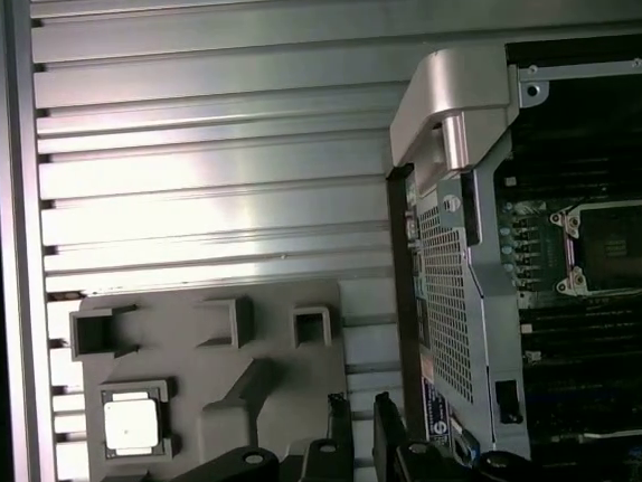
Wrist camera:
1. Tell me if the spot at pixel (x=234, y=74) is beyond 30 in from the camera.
Nope
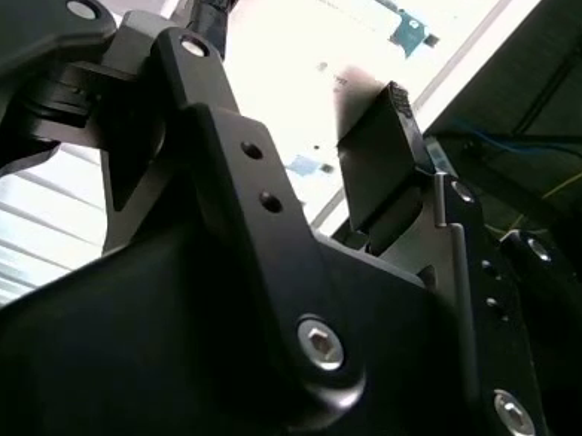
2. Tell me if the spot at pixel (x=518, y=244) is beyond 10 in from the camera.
Nope
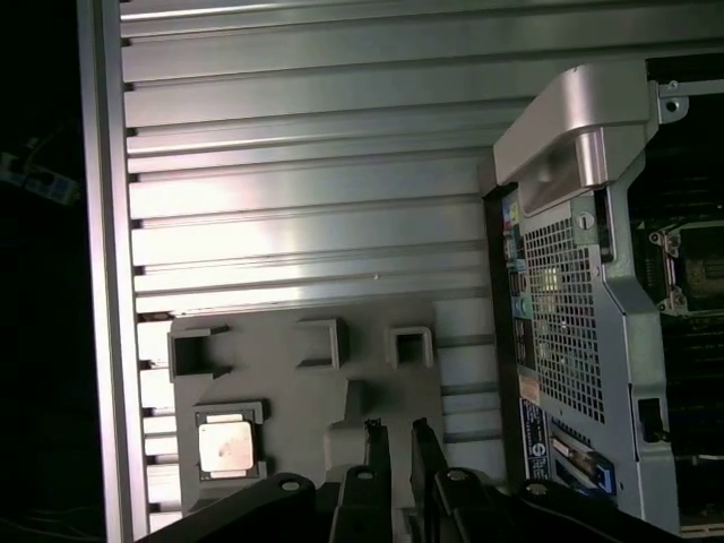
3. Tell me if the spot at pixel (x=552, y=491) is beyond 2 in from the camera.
Yep
